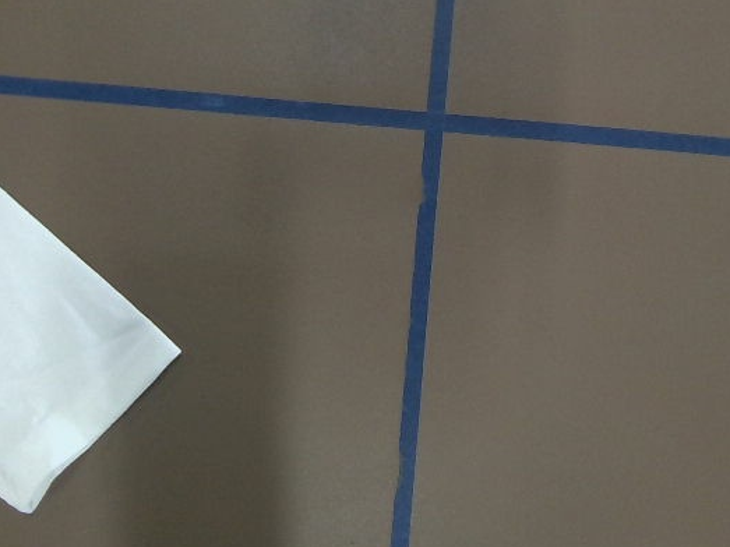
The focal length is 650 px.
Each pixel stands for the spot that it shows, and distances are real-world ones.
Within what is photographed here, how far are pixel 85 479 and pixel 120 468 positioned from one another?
20 millimetres

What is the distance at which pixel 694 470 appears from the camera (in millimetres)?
354

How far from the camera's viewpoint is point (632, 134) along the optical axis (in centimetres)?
35.2

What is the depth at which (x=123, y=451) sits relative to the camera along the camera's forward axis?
1.151 feet

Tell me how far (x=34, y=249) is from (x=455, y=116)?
23.8cm

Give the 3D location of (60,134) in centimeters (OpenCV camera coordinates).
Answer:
(-16.3, -7.5, 35.0)

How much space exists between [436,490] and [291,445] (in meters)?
0.083

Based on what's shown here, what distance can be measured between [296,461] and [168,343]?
94 mm

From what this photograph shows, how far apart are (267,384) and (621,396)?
0.639 feet

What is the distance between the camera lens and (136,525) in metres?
0.351

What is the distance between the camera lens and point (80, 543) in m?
0.351

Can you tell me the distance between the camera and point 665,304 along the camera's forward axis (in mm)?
353

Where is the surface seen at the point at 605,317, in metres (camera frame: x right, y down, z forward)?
(0.132, 0.024, 0.353)

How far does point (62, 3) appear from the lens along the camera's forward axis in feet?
1.146

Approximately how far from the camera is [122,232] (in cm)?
35.0

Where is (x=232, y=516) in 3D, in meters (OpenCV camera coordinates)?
(-0.072, 0.132, 0.352)

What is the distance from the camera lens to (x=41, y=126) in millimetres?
350
